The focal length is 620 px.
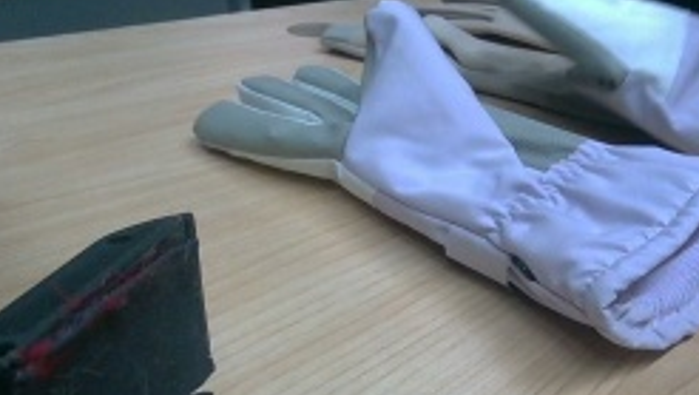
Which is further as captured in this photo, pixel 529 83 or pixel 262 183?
pixel 529 83

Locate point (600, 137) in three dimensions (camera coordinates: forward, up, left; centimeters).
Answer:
(33.0, 3.4, -14.0)

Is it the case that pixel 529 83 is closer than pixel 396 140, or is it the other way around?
pixel 396 140

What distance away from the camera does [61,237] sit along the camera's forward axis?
9.81 inches

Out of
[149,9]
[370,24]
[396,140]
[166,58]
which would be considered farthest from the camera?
[149,9]

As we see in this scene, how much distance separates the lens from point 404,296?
0.695ft

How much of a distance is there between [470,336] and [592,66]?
0.170m

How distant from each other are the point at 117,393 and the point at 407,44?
21.3 cm

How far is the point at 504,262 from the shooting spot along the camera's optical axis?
203 mm

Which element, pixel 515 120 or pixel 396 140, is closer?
pixel 396 140

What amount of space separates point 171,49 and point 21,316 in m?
0.435

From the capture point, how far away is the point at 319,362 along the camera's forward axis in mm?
185

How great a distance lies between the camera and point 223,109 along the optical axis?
1.007 feet

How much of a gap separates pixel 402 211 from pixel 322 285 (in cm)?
4.4

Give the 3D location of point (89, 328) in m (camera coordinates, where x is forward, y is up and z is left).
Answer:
(0.067, -0.013, 0.026)

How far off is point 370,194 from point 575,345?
0.101 metres

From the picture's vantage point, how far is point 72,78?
1.358ft

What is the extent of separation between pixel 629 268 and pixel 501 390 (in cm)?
5.1

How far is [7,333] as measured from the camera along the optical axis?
0.204 ft

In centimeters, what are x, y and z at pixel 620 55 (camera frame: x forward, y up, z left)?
(28.4, 6.9, -13.0)

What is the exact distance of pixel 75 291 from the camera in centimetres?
6.9

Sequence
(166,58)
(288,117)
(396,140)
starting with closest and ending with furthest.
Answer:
1. (396,140)
2. (288,117)
3. (166,58)

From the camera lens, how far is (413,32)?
0.262 m
